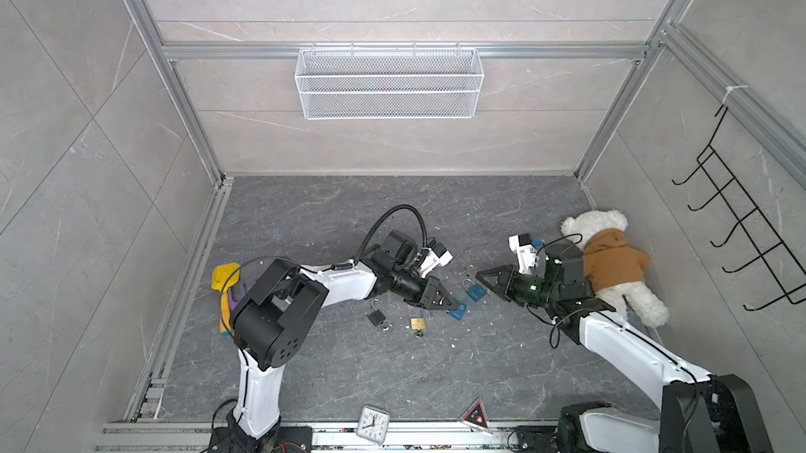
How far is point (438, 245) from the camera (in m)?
0.85
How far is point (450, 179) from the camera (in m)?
1.23
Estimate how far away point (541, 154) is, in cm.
121.5
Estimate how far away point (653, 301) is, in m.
0.91
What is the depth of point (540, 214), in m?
1.14
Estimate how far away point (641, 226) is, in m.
1.01
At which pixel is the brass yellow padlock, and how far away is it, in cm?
(417, 323), 91.1 cm
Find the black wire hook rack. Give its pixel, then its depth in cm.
(715, 198), 76.1 cm
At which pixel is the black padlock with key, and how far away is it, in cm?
(377, 318), 91.7 cm
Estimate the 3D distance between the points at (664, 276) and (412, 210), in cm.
66.5
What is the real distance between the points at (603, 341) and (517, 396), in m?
0.32
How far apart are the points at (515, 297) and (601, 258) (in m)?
0.34
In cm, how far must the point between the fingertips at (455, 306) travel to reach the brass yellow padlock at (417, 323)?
11.6
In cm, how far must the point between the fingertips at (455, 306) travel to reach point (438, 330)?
9.8
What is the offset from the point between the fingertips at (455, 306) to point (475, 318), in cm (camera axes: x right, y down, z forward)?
6.4, 5.0, 8.1
